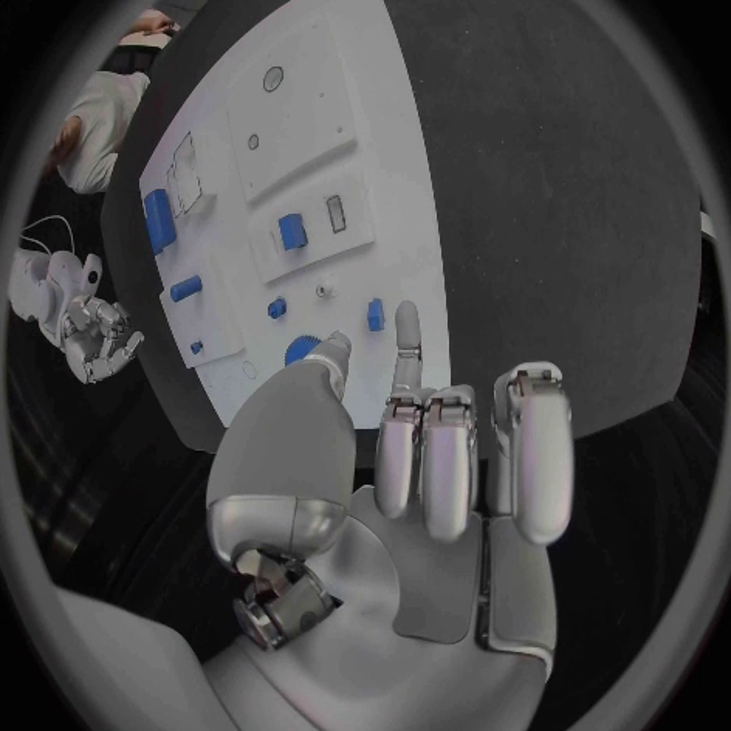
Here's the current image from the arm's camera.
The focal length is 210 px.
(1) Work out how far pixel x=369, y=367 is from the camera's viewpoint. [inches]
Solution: Roughly 8.3 inches
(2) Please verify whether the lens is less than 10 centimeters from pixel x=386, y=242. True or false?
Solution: False
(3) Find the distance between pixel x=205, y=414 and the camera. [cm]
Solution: Roughly 35.1 centimeters
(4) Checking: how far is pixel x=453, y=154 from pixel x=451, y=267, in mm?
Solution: Roughly 75 millimeters
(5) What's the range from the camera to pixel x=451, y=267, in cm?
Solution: Roughly 15.9 centimeters
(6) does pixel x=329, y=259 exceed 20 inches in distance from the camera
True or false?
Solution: False
